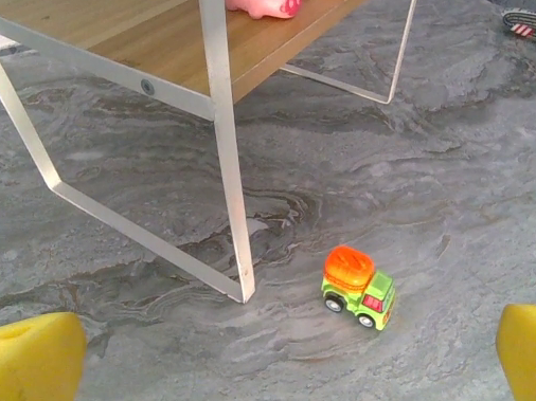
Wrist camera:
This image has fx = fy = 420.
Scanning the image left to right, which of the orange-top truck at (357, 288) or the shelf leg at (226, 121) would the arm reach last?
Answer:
the orange-top truck
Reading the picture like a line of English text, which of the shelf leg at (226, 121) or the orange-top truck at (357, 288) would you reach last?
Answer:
the orange-top truck
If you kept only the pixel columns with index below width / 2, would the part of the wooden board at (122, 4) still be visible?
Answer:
yes
